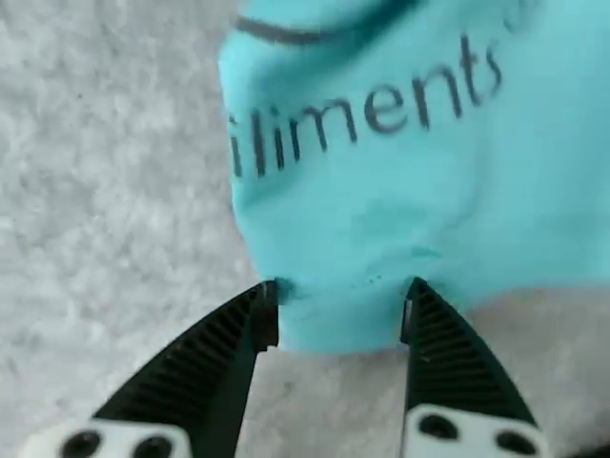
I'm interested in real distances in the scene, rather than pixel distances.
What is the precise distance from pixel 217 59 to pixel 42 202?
2.89 inches

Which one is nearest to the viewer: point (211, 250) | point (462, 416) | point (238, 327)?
point (462, 416)

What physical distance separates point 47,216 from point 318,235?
0.089 m

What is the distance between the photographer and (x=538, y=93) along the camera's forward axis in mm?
122

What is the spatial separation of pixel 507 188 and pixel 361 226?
0.044m

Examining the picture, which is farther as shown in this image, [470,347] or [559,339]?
[559,339]

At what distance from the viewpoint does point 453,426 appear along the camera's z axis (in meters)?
0.075

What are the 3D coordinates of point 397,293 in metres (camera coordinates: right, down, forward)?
(0.032, 0.022, 0.135)

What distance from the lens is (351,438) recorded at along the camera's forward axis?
6.63 inches

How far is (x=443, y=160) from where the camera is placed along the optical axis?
0.127 metres

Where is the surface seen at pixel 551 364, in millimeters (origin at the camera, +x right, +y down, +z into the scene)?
(92, 50, 156)

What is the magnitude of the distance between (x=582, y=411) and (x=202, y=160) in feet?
0.544

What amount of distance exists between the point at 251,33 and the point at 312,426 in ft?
0.457

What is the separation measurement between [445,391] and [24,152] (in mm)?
136

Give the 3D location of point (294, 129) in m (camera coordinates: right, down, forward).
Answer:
(0.000, -0.027, 0.124)

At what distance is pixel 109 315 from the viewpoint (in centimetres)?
15.3

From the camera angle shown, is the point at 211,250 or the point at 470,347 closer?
the point at 470,347

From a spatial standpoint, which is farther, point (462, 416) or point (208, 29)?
point (208, 29)

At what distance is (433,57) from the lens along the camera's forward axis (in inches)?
4.67

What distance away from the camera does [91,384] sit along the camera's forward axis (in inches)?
6.40

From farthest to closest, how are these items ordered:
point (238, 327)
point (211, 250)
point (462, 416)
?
point (211, 250)
point (238, 327)
point (462, 416)

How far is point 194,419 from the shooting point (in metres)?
0.081

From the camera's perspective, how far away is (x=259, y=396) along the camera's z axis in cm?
16.2
